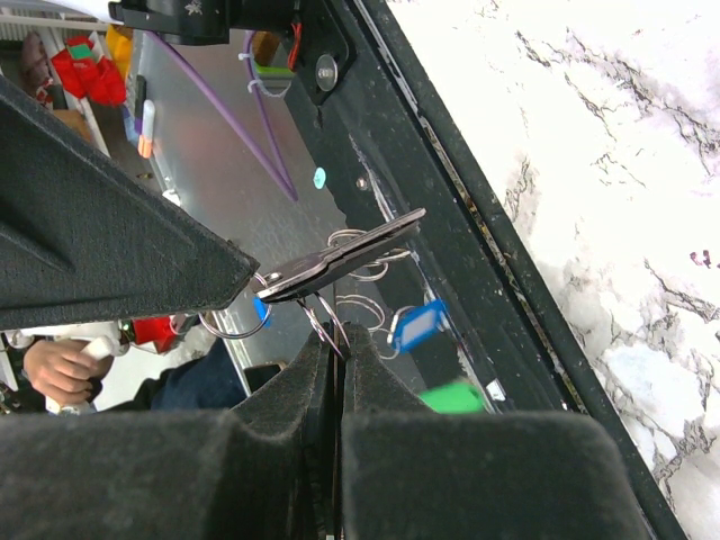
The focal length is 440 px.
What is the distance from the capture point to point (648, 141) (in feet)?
0.725

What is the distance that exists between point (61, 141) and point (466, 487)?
9.9 cm

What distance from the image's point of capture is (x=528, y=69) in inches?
10.14

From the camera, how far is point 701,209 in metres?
0.212

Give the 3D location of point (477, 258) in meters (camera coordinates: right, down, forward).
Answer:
(0.084, -0.011, 0.324)

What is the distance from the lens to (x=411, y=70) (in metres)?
0.327

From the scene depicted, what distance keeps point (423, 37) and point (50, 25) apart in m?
2.793

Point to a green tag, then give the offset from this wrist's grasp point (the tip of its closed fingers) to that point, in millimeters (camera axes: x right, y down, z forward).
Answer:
[450,396], offset (80, 85, 225)

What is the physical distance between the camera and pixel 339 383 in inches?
3.73

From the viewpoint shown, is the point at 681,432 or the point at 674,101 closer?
the point at 674,101

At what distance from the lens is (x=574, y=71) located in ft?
0.782

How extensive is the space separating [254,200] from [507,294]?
36.2cm

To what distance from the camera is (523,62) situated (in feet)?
0.849

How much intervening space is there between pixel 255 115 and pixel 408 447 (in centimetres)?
52.3

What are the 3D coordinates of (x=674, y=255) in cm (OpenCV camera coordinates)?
(16.1, -0.9, 22.5)

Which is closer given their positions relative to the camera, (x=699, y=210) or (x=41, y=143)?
(x=41, y=143)

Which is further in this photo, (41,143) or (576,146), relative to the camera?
(576,146)

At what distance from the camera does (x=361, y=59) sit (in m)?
0.359
